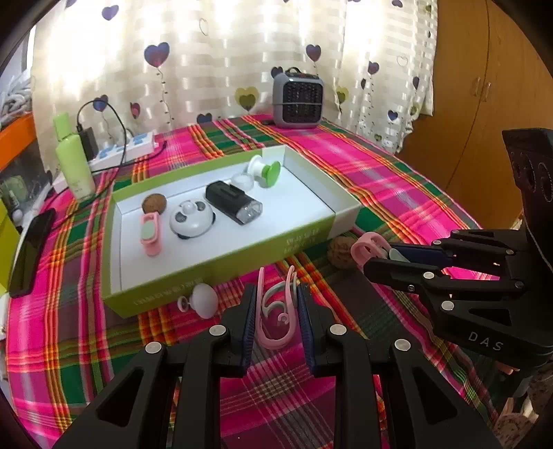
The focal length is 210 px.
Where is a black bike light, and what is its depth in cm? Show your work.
Location: (231, 200)
Opposite edges: (224, 213), (241, 189)
Apparent size = √((241 − 224)² + (213 − 189)²) = 29 px
Physical size ≈ 3.0 cm
Distance = focal length × physical size / apparent size = 210 × 3.0 / 29 = 21.7 cm
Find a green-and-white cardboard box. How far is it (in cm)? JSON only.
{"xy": [306, 209], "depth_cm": 23.7}
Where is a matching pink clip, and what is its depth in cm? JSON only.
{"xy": [371, 245], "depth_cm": 13.5}
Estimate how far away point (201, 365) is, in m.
0.057
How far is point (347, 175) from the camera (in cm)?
30.2
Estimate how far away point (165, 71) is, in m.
0.336
